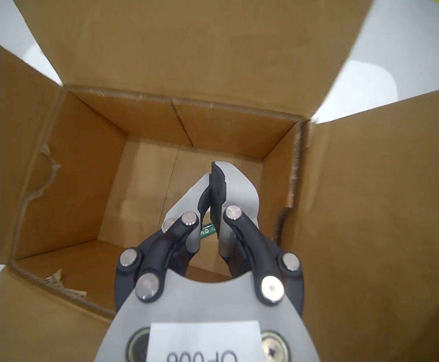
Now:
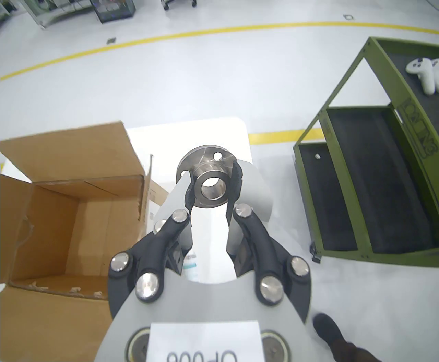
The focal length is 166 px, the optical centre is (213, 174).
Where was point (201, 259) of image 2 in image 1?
hidden
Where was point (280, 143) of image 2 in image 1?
hidden
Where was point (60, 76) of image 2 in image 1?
out of view
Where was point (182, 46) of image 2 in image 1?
out of view
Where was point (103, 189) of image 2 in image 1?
[185, 128]
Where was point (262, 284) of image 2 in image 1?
on the gripper
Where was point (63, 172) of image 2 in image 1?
[136, 70]
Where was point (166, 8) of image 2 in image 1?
out of view
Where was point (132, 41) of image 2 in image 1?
out of view
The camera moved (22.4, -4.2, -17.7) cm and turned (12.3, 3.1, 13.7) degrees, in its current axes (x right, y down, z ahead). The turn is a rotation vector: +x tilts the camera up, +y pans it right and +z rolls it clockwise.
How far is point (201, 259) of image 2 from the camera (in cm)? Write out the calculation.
Match in image 1: hidden, so can't triangulate
Depth ≈ 43.6 cm
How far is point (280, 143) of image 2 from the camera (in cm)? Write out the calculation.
Match in image 1: hidden, so can't triangulate
Depth ≈ 122.1 cm
